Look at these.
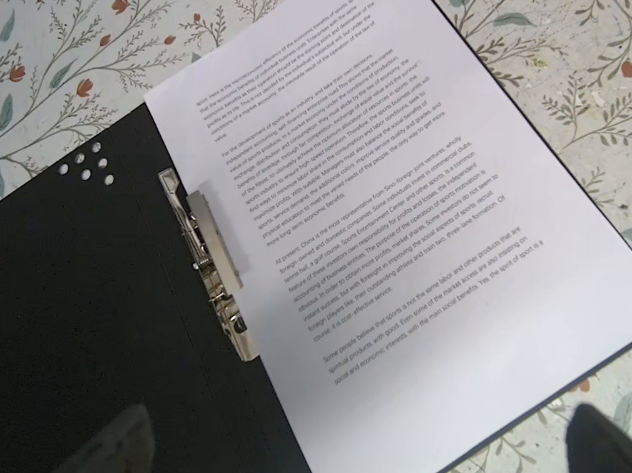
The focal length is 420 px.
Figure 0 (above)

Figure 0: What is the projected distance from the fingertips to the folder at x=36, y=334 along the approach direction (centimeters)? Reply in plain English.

That'd be 16.4 cm.

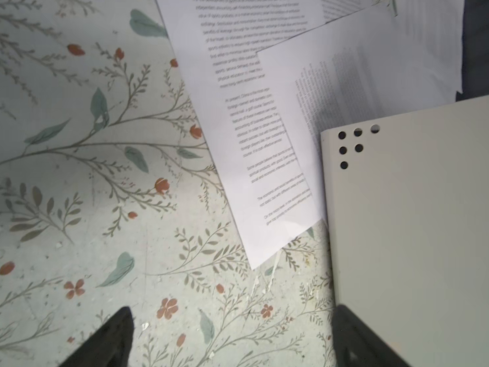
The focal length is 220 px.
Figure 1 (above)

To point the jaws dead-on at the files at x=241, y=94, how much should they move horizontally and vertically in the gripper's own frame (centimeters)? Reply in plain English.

Shift 1.2 cm right and 6.8 cm up.

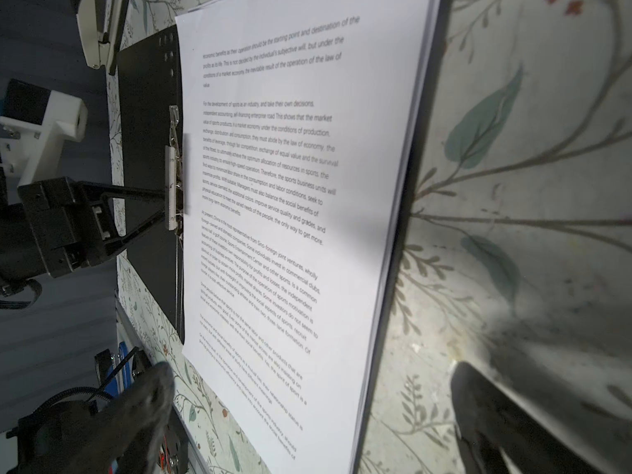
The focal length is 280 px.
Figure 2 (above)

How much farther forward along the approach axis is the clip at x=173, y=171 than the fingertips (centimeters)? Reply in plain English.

Something like 18.0 cm.

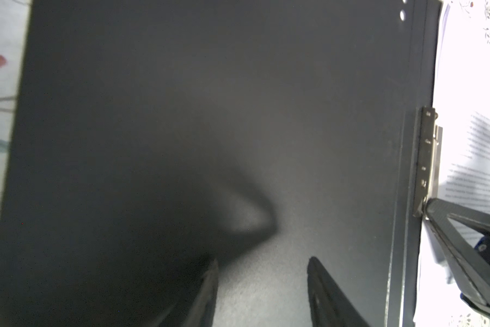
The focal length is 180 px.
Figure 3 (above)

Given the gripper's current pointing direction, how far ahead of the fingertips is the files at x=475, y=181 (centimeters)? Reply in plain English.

11.0 cm forward.

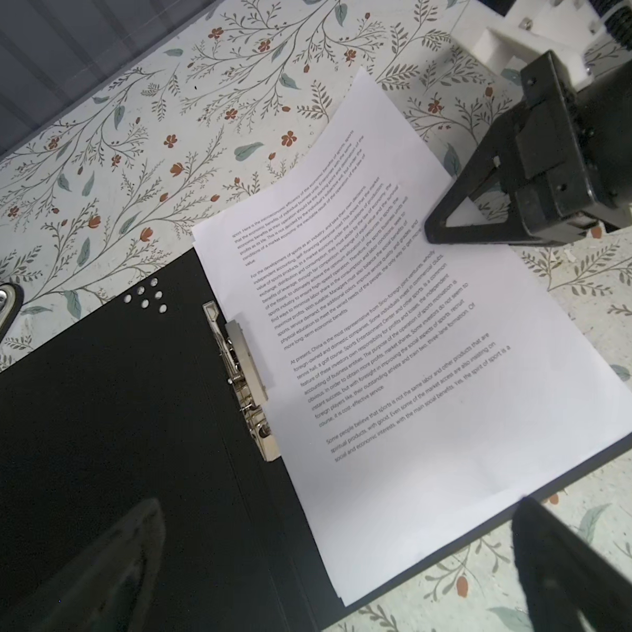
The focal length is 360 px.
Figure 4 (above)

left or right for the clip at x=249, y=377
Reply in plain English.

Looks like left.

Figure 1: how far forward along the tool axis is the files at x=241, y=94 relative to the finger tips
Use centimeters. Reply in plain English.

17.4 cm ahead.

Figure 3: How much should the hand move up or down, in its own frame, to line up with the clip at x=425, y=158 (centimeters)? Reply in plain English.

Jog 2.0 cm up.

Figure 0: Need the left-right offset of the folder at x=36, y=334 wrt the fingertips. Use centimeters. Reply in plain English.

Maybe 22.3 cm left.

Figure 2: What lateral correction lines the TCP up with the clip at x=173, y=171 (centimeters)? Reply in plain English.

Best guess: 12.2 cm left.

